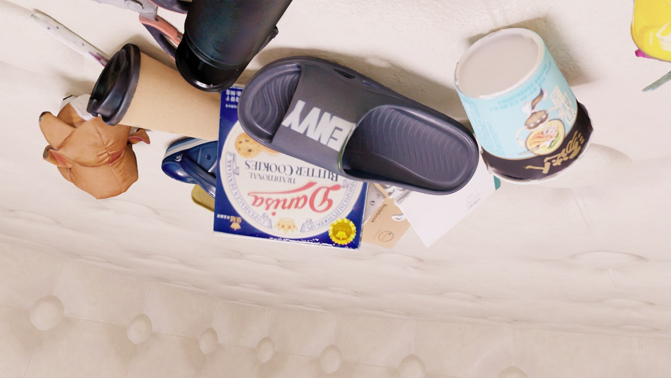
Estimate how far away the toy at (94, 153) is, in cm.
68.2
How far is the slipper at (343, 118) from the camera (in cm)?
49.6
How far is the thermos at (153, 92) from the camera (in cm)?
56.0
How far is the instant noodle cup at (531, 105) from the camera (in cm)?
45.0
